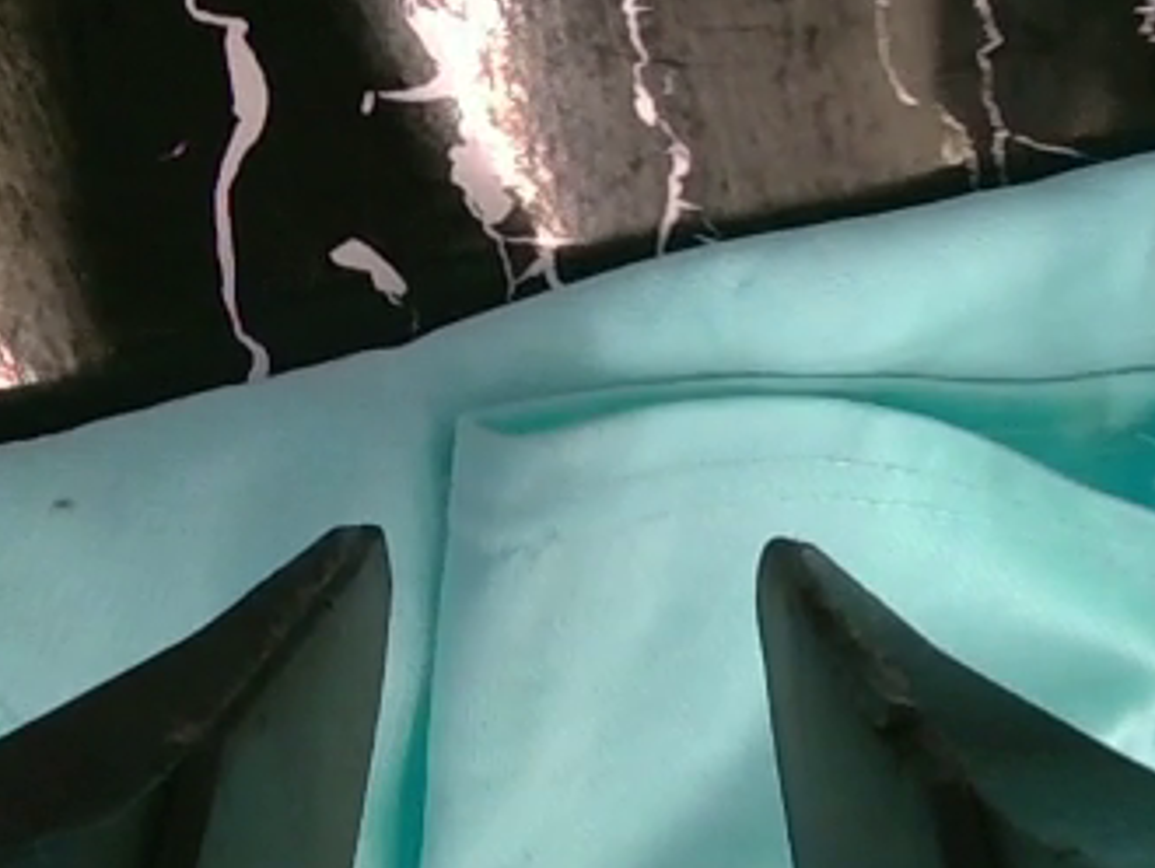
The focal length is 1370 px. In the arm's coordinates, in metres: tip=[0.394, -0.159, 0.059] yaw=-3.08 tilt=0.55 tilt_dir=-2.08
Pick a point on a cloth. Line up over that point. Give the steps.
Cloth: pixel (1079, 411)
Going straight down, the gripper lands at: (506, 469)
Gap right in the image ≈ 0.098 m
Gap up in the image ≈ -0.010 m, after correcting for the viewing angle (in raw pixels, the point is above the landing spot)
Image right, in the arm's axes = (cos(yaw), sin(yaw)) = (cos(-3.08), sin(-3.08)) = (-0.998, -0.062)
Image up, in the arm's axes = (-sin(yaw), cos(yaw)) = (0.062, -0.998)
Move = gap right * image right + gap up * image up = 0.098 * (-0.998, -0.062) + (-0.010) * (0.062, -0.998) = (-0.098, 0.004) m
Target = tip + move = (0.394, -0.159) + (-0.098, 0.004) = (0.296, -0.155) m
Distance to move = sqrt((-0.098)^2 + 0.004^2) = 0.098 m
Lined up before the move (within 0.02 m)? 0.098 >= 0.02, so no
